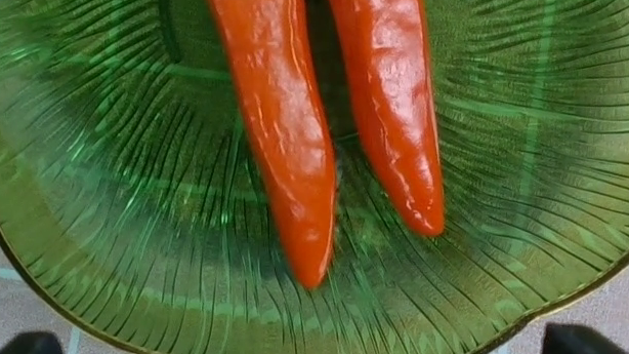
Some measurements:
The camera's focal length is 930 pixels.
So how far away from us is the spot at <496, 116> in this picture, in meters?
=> The spot at <496, 116> sits about 0.307 m away.
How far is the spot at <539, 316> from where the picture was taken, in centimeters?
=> I'd say 27.6 cm.
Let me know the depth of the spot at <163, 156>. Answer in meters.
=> Its depth is about 0.319 m.
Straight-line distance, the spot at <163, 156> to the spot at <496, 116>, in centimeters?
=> 11.3 cm
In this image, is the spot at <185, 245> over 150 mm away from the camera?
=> yes
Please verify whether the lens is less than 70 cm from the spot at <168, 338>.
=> yes
